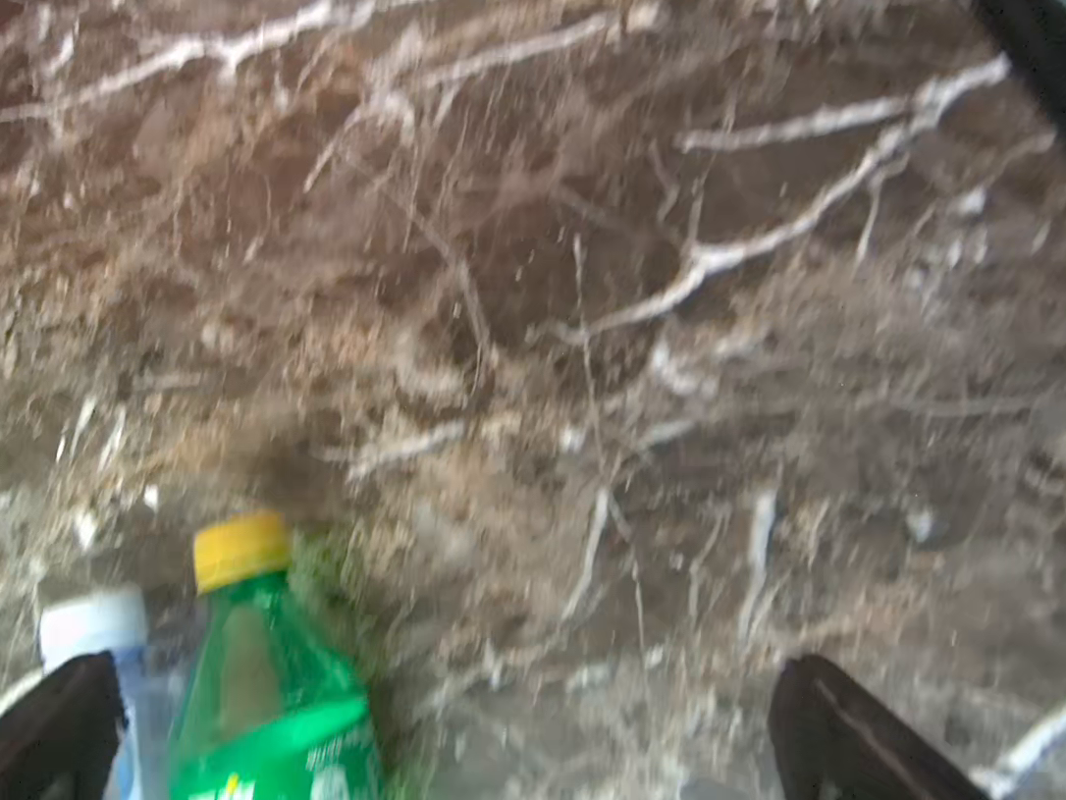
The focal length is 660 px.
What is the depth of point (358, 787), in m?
0.191
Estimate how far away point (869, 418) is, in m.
0.224
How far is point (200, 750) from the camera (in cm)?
18.9
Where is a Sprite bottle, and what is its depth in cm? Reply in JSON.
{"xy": [276, 776], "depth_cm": 18.1}
